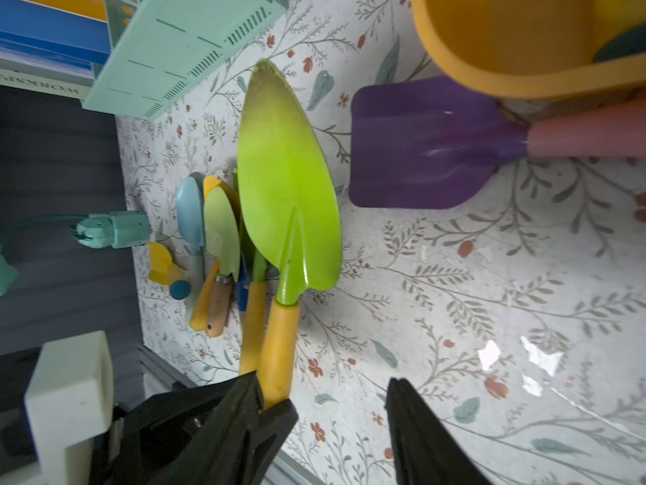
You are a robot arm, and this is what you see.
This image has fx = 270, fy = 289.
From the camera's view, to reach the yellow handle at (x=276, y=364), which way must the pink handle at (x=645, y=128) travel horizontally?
Left.
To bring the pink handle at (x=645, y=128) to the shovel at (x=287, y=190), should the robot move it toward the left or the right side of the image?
Left.
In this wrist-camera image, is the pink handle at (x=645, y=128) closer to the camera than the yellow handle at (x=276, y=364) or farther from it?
Closer.
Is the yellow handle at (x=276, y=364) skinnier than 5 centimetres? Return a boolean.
True
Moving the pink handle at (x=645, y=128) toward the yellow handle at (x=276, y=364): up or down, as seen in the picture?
Down.
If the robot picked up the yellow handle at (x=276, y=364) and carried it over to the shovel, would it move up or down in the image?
Up.
